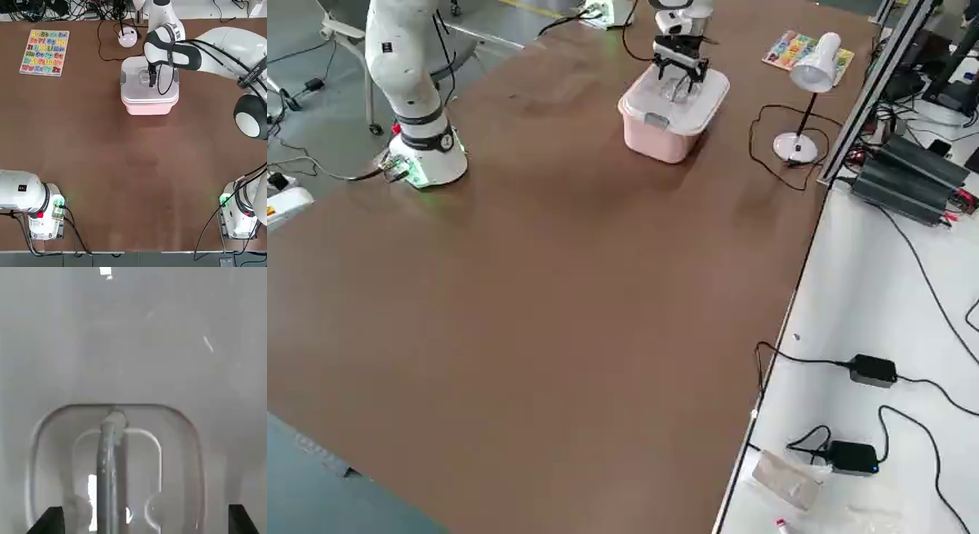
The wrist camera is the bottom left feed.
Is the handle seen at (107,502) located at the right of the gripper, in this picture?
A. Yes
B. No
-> B
